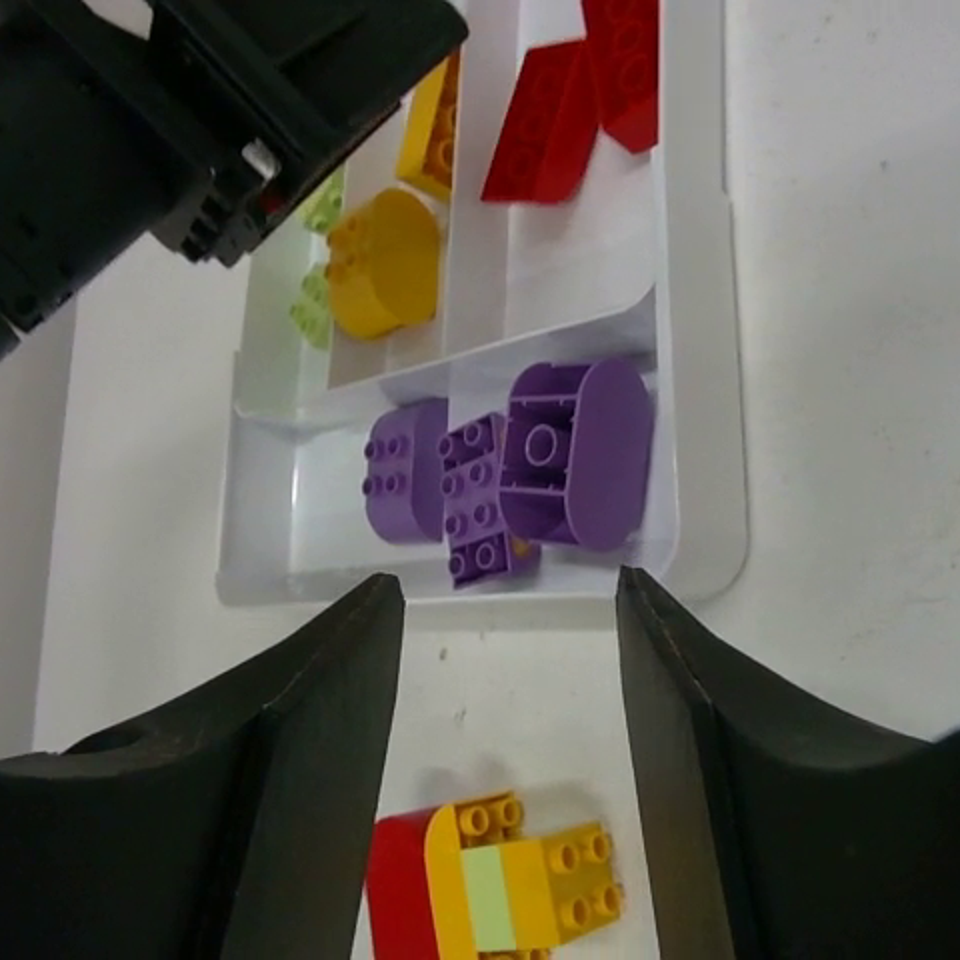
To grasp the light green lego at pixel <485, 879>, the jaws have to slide left.
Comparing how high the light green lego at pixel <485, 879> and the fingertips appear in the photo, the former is lower.
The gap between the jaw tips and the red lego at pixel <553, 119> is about 21.6 centimeters.
